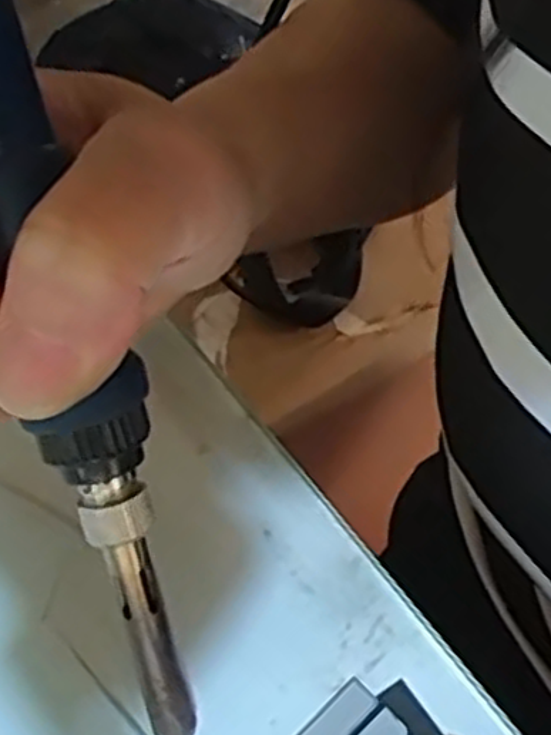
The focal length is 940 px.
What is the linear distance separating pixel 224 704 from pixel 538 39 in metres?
0.16

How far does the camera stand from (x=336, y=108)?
0.898 ft

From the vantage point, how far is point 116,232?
0.465 feet

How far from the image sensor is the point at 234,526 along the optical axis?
22.7 centimetres

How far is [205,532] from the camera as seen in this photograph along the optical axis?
0.23 m

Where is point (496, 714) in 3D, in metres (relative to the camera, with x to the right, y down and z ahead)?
(0.046, 0.072, 0.200)

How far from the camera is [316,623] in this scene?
21.4 centimetres

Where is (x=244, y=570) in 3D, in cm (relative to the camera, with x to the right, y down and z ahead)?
(-0.7, 4.7, 22.1)

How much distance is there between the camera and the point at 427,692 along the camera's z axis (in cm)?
20.4

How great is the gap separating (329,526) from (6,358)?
0.10m

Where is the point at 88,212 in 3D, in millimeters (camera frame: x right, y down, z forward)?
(-28, -23, 140)

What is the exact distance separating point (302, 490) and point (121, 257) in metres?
0.11

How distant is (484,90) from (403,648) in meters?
0.13

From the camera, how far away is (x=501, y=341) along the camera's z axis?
22.6cm

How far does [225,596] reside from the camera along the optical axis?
8.54 inches

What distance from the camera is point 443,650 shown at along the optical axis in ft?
0.69

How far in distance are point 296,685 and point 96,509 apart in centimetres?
6.7

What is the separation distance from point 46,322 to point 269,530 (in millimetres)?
100
